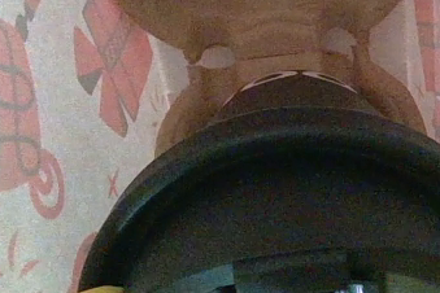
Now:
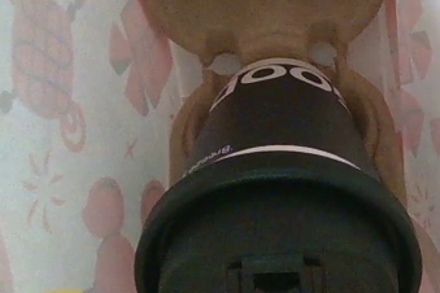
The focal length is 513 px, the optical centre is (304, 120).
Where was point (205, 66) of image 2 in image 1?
[192, 63]
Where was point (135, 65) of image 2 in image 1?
[104, 76]
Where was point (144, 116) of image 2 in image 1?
[124, 135]
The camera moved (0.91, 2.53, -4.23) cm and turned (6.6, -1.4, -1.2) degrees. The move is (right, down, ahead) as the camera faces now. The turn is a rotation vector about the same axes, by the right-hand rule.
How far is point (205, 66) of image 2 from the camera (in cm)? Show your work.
In image 1: (192, 63)
Lens distortion: small
With the camera's turn undone = (192, 63) rotated by (-6.6, 1.4, 1.2) degrees = (206, 120)
Disparity in y = 120 − 66 = 54 px
Pixels from centre = 120 − 120 = 0 px
Depth = (focal length × move down − pixels from centre × move ahead) ÷ disparity = (513 × 2.53 − 0 × (-4.23)) ÷ 54 = (1297.89 − 0) ÷ 54 = 1297.89 ÷ 54 = 24.0 cm
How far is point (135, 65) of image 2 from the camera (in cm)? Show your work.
In image 1: (104, 76)
Lens distortion: small
With the camera's turn undone = (104, 76) rotated by (-6.6, 1.4, 1.2) degrees = (119, 131)
Disparity in y = 131 − 65 = 66 px
Pixels from centre = 131 − 120 = 11 px
Depth = (focal length × move down − pixels from centre × move ahead) ÷ disparity = (513 × 2.53 − 11 × (-4.23)) ÷ 66 = (1297.89 − (-46.53)) ÷ 66 = 1344.42 ÷ 66 = 20.4 cm
